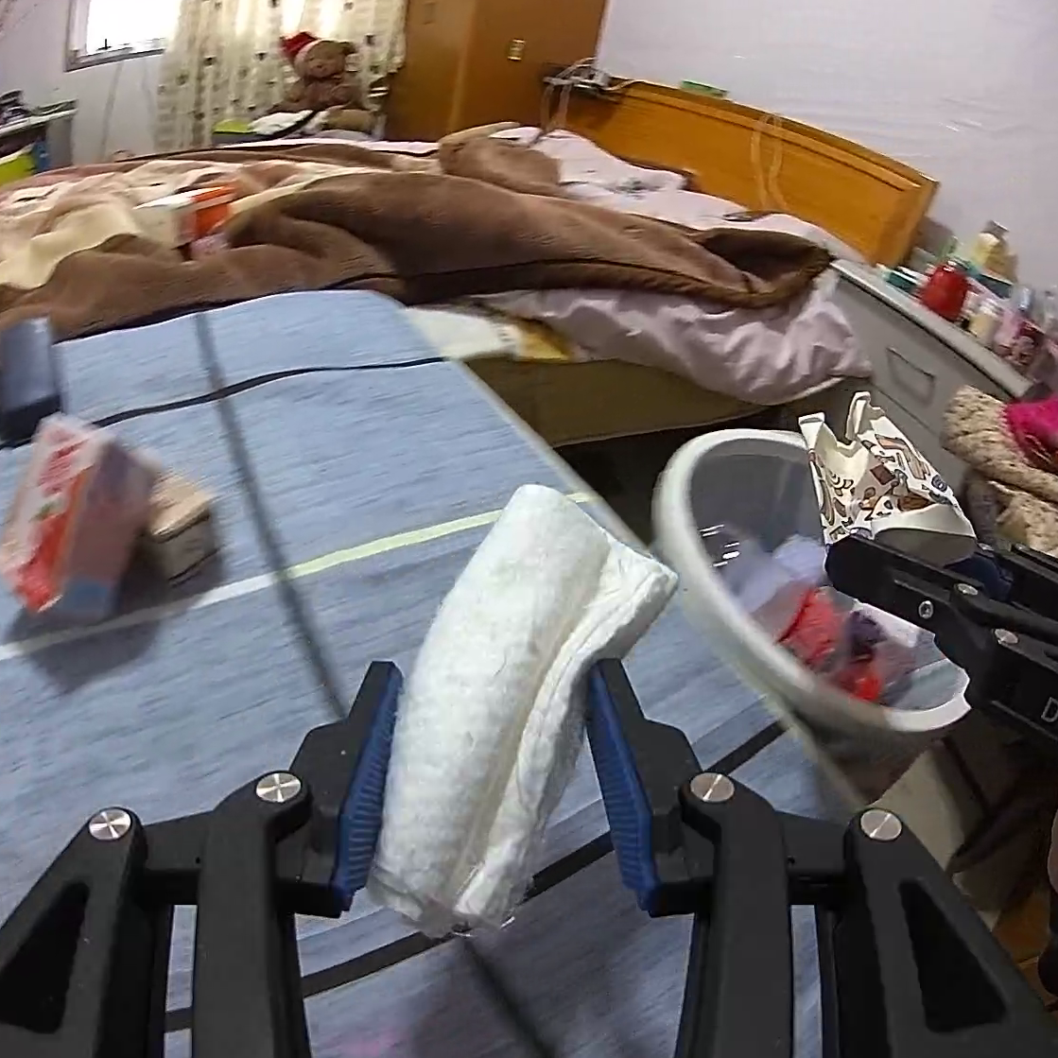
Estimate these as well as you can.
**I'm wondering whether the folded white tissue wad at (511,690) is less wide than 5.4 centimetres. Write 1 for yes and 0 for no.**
1

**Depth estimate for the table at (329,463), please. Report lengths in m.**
0.285 metres

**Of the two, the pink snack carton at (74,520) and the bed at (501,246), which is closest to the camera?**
the pink snack carton

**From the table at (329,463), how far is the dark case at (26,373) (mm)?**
225 millimetres

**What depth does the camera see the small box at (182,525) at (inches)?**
8.0 inches

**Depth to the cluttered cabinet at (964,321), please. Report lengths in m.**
0.685 metres

